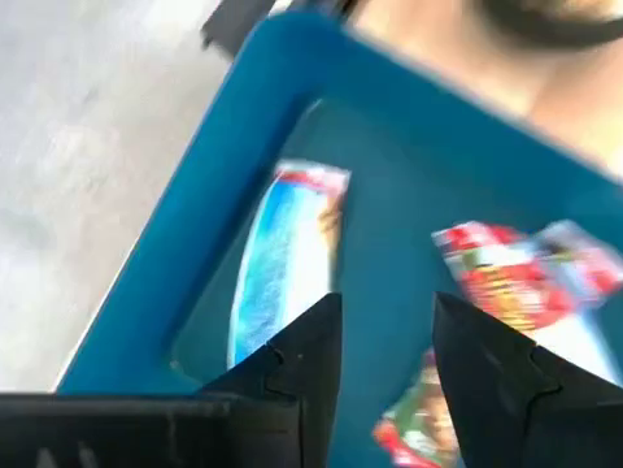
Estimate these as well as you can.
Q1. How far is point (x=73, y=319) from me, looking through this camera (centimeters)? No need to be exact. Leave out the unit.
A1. 100

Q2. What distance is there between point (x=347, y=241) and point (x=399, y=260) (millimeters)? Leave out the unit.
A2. 28

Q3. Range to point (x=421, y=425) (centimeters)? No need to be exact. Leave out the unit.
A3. 18

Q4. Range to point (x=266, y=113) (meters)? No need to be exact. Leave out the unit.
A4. 0.19

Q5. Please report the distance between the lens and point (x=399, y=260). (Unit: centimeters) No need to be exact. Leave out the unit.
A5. 20

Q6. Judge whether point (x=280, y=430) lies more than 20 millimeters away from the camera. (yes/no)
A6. yes

